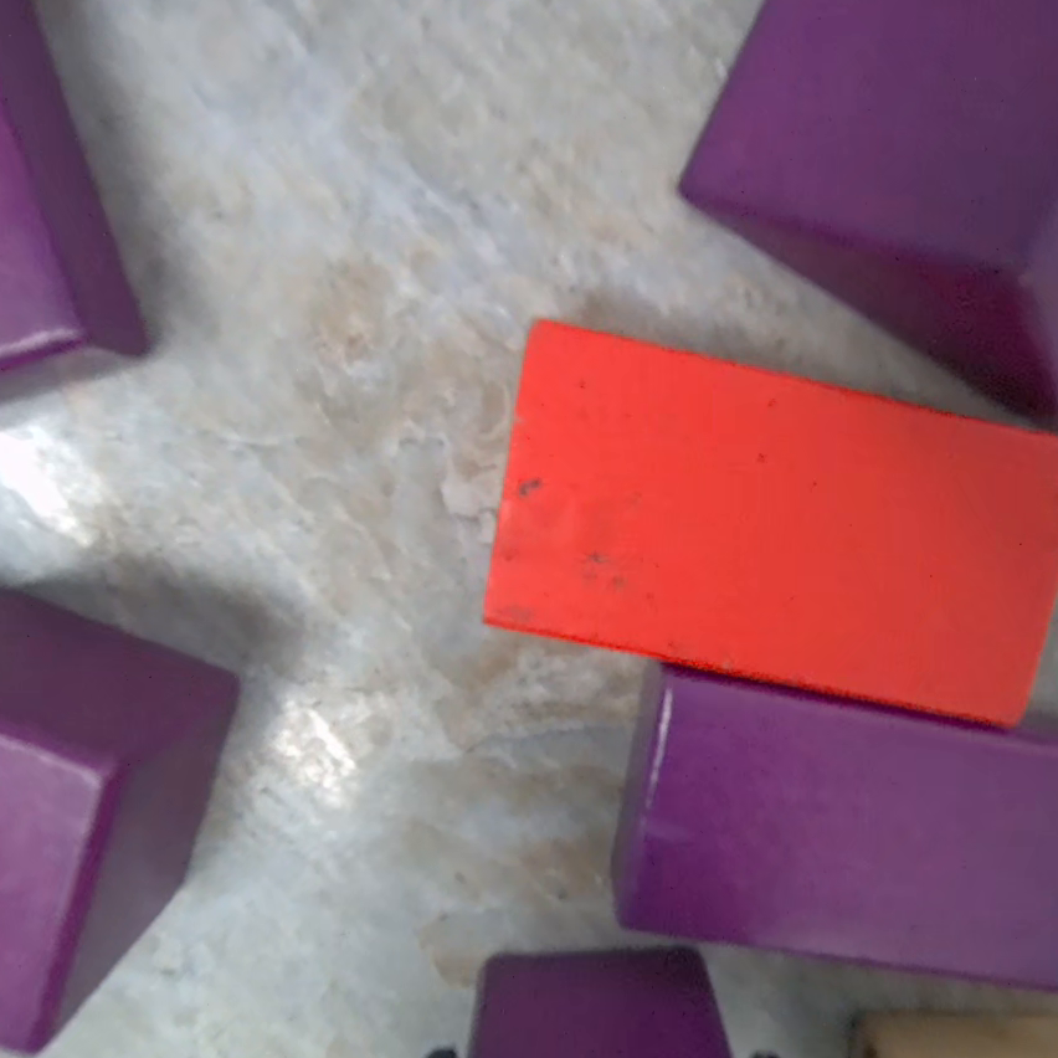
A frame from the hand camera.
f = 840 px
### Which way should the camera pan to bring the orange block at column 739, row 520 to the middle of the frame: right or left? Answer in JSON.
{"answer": "right"}

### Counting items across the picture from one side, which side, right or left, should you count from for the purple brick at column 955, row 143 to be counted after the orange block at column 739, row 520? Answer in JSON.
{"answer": "left"}

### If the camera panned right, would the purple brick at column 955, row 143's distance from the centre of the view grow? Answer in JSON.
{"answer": "no"}

